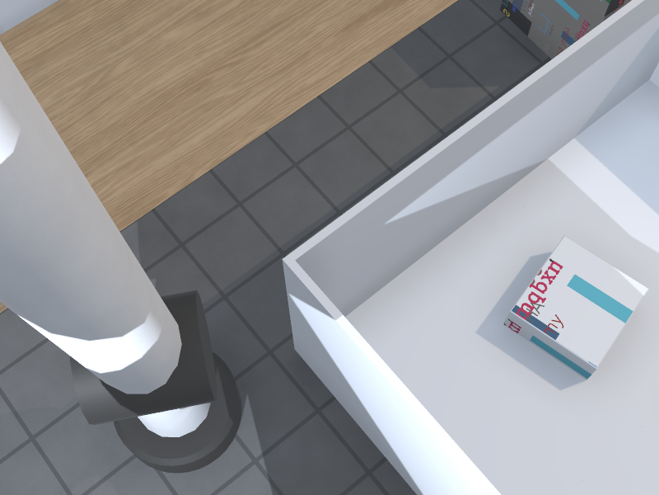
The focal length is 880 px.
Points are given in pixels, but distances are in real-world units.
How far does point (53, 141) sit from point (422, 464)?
36.4 cm

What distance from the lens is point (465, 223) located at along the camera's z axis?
2.350 ft

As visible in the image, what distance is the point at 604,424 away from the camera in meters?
0.647

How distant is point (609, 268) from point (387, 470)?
0.226 meters

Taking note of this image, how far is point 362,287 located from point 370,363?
15.9 cm

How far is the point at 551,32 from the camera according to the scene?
0.765 m

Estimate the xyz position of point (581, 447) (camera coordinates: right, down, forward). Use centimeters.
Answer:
(18.4, 14.5, 64.0)

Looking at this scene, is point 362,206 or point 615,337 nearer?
point 362,206

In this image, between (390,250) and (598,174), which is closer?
(390,250)

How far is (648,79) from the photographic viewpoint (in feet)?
2.535

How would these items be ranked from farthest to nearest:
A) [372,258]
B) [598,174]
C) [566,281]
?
[598,174], [566,281], [372,258]

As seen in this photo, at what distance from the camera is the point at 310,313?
1.798 feet

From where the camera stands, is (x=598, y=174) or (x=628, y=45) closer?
(x=628, y=45)

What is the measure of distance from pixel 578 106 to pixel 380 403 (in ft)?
0.981

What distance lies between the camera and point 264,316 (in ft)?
2.257

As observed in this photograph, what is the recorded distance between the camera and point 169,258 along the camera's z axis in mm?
709

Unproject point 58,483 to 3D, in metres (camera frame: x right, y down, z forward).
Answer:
(-0.196, 0.171, 0.635)

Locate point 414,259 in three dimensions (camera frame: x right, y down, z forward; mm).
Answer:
(67, 9, 695)

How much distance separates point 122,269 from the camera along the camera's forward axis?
35.2 cm

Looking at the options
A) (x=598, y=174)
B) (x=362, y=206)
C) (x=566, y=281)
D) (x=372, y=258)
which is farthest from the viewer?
(x=598, y=174)

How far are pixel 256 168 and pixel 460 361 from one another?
0.770 ft

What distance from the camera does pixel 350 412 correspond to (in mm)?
647

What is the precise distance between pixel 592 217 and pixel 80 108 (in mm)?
1196
